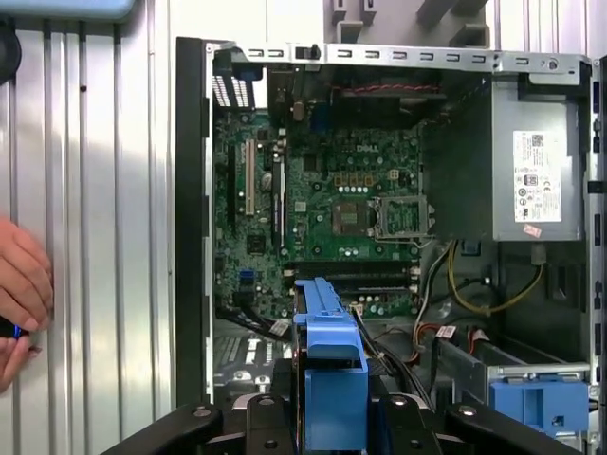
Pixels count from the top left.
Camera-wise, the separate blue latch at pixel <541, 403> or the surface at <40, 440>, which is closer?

Looks like the separate blue latch at pixel <541, 403>.

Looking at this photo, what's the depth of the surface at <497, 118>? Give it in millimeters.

318 mm.

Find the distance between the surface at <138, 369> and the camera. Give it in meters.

It's roughly 0.447 m from the lens.

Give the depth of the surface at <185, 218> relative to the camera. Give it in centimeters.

Somewhere near 28.1 cm.

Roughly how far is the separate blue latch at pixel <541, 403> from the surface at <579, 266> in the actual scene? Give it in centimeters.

My estimate is 11.9 cm.

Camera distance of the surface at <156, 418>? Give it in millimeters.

Roughly 447 mm from the viewpoint.

